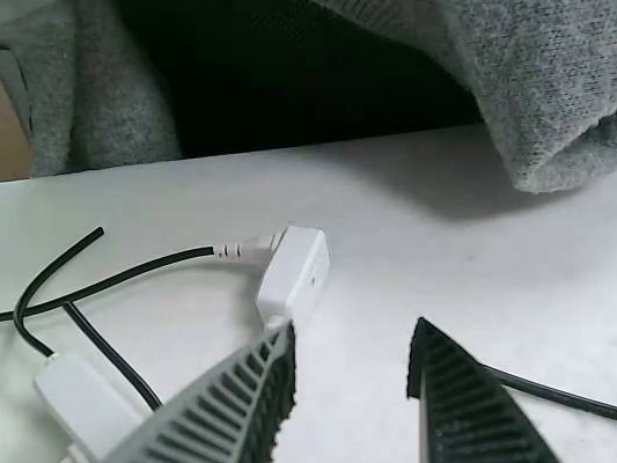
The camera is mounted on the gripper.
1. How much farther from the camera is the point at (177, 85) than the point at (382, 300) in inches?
Compared with the point at (382, 300), the point at (177, 85) is farther from the lens by 6.1 inches.
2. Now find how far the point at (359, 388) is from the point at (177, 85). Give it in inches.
Going straight from the point at (177, 85) to the point at (359, 388) covers 11.0 inches.
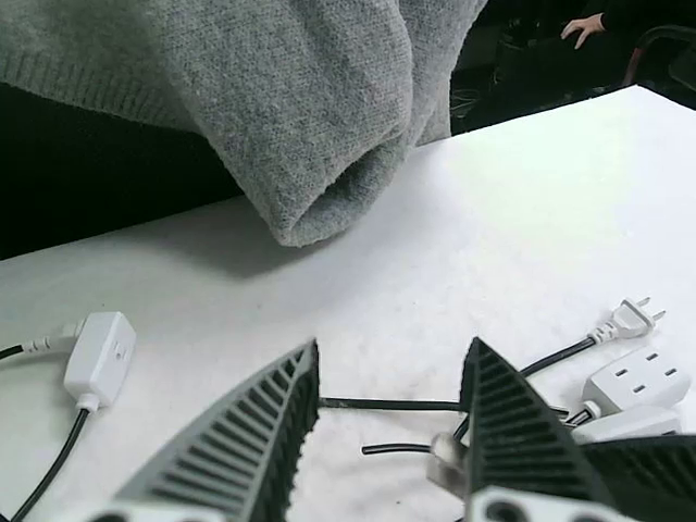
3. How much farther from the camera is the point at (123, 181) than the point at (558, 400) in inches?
Compared with the point at (558, 400), the point at (123, 181) is farther from the lens by 6.2 inches.
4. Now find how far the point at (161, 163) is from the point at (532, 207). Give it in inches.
Going straight from the point at (532, 207) to the point at (161, 163) covers 12.0 inches.
